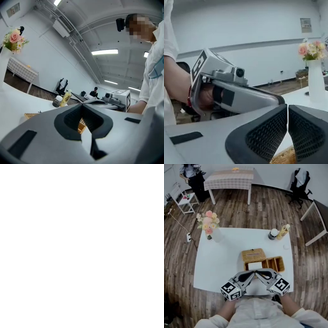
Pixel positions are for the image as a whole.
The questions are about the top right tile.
Operator: What's the range from the camera to the spot at (278,86)? Roughly is fine.
Robot: Around 9 feet.
Operator: What's the distance between the spot at (323,23) and the spot at (294,82)? Roughly is fine.
Robot: Roughly 7 feet in a straight line.
Operator: Can you tell if the spot at (269,36) is more than 18 feet away from the camera? Reply YES or NO.
Robot: NO
Operator: What's the distance between the spot at (288,75) and the spot at (317,7)? Roughly is fine.
Robot: ~9 feet
Operator: What's the distance to the spot at (317,7) from the camera position? Roughly is fine.
Robot: Roughly 7 feet.
Operator: If I'm looking through this camera, how far away is the spot at (272,42)? Roughly is fine.
Robot: 8 feet.
